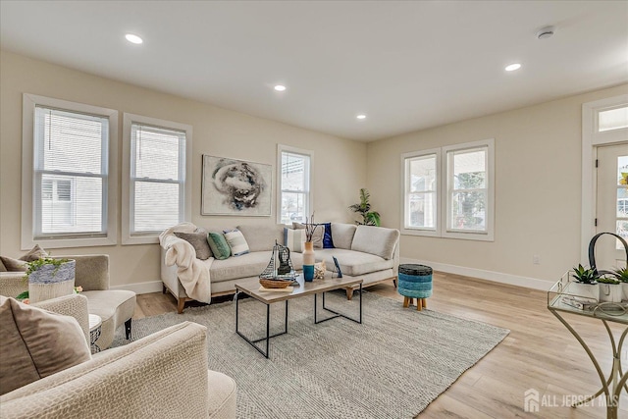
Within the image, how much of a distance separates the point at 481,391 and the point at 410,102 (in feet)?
11.8

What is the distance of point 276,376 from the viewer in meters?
1.88

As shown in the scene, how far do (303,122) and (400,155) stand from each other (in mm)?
2164

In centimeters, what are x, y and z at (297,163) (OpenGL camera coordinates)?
(-30, 87, -534)

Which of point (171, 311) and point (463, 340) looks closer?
point (463, 340)

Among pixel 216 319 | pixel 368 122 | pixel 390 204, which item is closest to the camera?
pixel 216 319

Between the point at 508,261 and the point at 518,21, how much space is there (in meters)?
3.37

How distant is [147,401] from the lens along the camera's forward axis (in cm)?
67

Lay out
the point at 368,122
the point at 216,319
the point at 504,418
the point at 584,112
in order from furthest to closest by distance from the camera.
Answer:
the point at 368,122
the point at 584,112
the point at 216,319
the point at 504,418

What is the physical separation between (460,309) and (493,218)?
2.06m

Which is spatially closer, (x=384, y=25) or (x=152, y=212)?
(x=384, y=25)

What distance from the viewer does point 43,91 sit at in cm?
307

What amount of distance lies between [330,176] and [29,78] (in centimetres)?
444

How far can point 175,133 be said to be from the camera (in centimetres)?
395

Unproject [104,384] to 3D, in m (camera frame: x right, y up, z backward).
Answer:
(-0.44, -0.36, -0.59)

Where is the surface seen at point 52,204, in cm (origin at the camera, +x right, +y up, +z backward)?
(-290, 5, -315)

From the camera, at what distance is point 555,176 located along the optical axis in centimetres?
396

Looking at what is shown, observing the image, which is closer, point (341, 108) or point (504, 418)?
point (504, 418)

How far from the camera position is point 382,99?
403 centimetres

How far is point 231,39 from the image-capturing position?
2627mm

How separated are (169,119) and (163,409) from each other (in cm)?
394

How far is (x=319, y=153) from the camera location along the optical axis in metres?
5.63

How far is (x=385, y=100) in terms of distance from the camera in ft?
13.3
